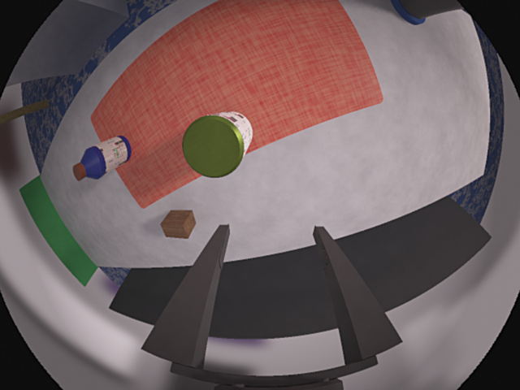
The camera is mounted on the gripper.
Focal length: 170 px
the bottle position wrt fingertips: left: 292 mm, up: 48 mm, forward: 103 mm
the can position wrt fingertips: left: 57 mm, up: 58 mm, forward: 69 mm
the point at (200, 235) position wrt fingertips: left: 158 mm, down: 180 mm, forward: 187 mm
the point at (280, 47) position wrt fingertips: right: 19 mm, up: 201 mm, forward: 175 mm
gap fingertips the block: 247 mm
sideways move to the point at (204, 188): left: 124 mm
